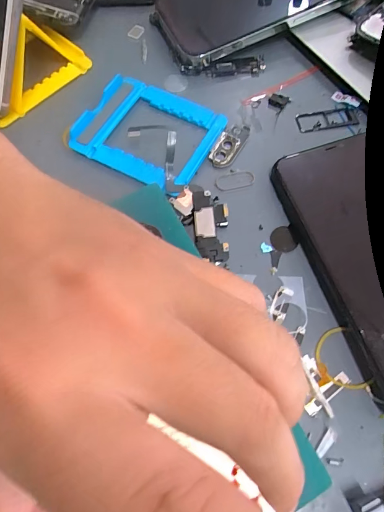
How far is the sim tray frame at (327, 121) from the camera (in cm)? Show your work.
Endpoints: (296, 123), (357, 115)
Physical size: about 4.1 cm
Size in the image = sqrt((357 - 296)^2 + (123 - 115)^2) = 62 px
Focal length: about 350 px
Distance = focal length * physical size / size in the image = 350 * 4.1 / 62 = 23.1 cm
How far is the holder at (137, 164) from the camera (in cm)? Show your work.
Endpoints: (83, 112), (201, 164)
Physical size: about 8.3 cm
Size in the image = sqrt((201 - 83)^2 + (164 - 112)^2) = 129 px
Distance = focal length * physical size / size in the image = 350 * 8.3 / 129 = 22.5 cm
